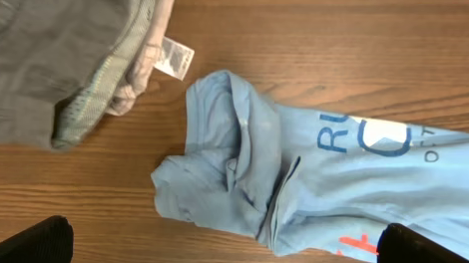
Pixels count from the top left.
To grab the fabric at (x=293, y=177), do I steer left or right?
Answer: right
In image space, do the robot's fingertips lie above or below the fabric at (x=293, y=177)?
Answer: below
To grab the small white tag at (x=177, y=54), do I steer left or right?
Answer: left
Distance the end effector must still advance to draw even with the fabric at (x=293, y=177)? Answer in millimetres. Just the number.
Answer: 164
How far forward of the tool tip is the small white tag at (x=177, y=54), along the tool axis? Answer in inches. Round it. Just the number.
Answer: 11
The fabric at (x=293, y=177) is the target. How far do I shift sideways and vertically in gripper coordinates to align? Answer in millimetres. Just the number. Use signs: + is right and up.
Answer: 59, -100
